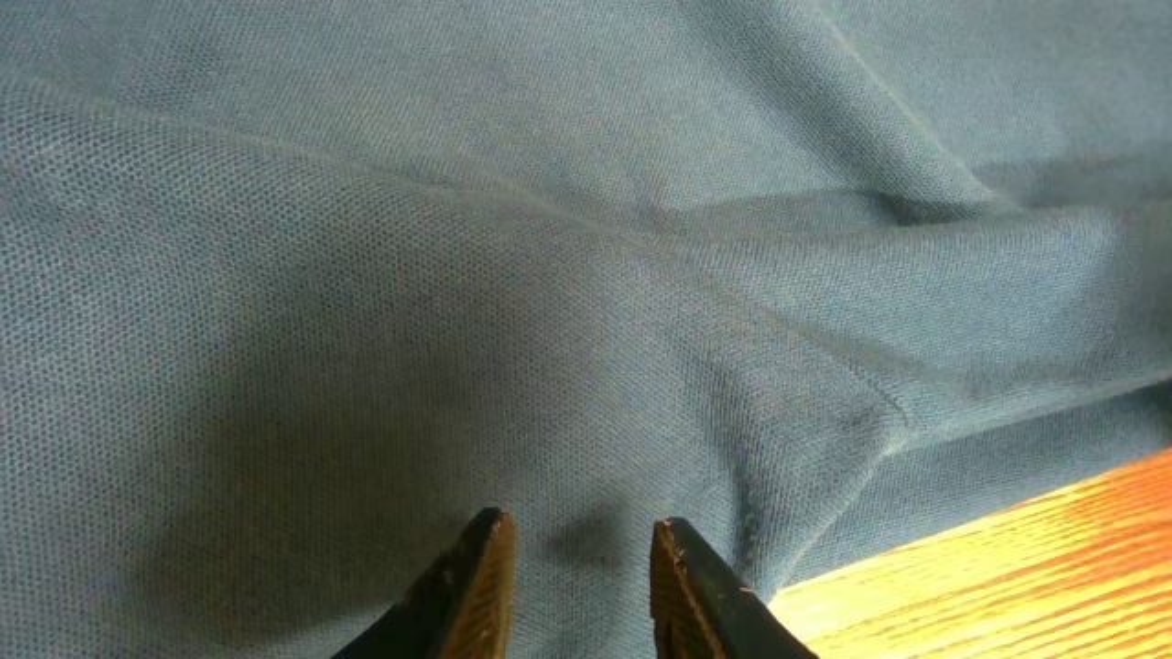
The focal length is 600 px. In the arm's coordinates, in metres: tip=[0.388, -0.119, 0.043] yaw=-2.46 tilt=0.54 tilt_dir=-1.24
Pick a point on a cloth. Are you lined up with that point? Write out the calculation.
Cloth: pixel (608, 264)
Spot straight below the gripper: (555, 500)
Error right in the image ≈ 0.010 m
Error up in the image ≈ 0.049 m
Image right, in the arm's axes = (cos(yaw), sin(yaw)) = (cos(-2.46), sin(-2.46)) = (-0.777, -0.630)
Image up, in the arm's axes = (-sin(yaw), cos(yaw)) = (0.630, -0.777)
Move = error right × image right + error up × image up = 0.010 × (-0.777, -0.630) + 0.049 × (0.630, -0.777) = (0.023, -0.044) m
Goal = tip + move = (0.388, -0.119) + (0.023, -0.044) = (0.411, -0.163) m
Distance to move = √(0.023² + (-0.044)²) = 0.050 m
Lined up (within 0.02 m)? 0.050 ≥ 0.02, so no
